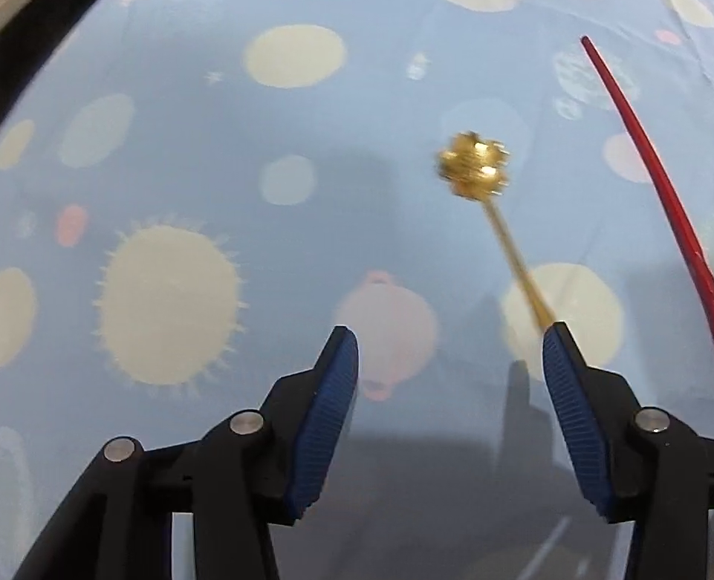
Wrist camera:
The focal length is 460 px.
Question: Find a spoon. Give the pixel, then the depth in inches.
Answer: column 491, row 206, 6.7 in

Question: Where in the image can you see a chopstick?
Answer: column 672, row 206

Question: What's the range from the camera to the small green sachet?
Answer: I can't answer that: there isn't a small green sachet in the photo.

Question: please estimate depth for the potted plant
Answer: I can't answer that: there isn't a potted plant in the photo.

